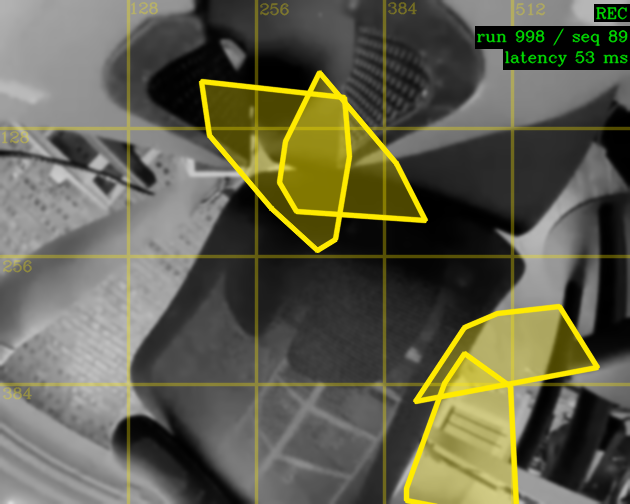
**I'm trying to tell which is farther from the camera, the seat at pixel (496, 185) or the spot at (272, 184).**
spot at (272, 184)

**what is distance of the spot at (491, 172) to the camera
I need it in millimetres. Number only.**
259

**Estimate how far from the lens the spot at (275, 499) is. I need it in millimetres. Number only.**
234

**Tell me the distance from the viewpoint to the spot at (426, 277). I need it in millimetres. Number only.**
284

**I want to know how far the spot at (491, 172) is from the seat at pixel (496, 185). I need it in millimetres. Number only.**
20

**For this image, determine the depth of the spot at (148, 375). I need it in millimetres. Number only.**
379

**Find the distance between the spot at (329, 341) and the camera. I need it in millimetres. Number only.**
286

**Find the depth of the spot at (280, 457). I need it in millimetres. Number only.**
256

